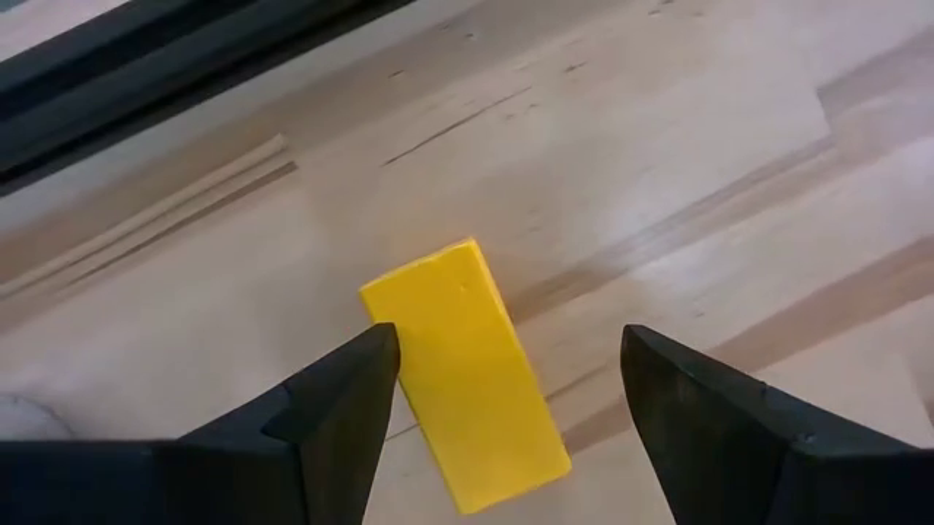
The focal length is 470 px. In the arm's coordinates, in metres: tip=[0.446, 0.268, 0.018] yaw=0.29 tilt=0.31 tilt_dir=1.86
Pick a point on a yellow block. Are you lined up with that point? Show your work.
Yellow block: pixel (477, 403)
Spot straight below the gripper: (513, 349)
Error right in the picture: about -0.008 m
Error up in the picture: about -0.010 m
Picture right, in the arm's axes = (cos(yaw), sin(yaw)) = (cos(0.29), sin(0.29)) = (0.958, 0.286)
Picture up, in the arm's axes = (-sin(yaw), cos(yaw)) = (-0.286, 0.958)
Move = error right * picture right + error up * picture up = -0.008 * (0.958, 0.286) + (-0.010) * (-0.286, 0.958) = (-0.005, -0.012) m
New position = tip + move = (0.446, 0.268) + (-0.005, -0.012) = (0.441, 0.256) m
Length of the move = sqrt((-0.005)^2 + (-0.012)^2) = 0.013 m
Lined up (within 0.02 m)? 0.013 < 0.02, so yes
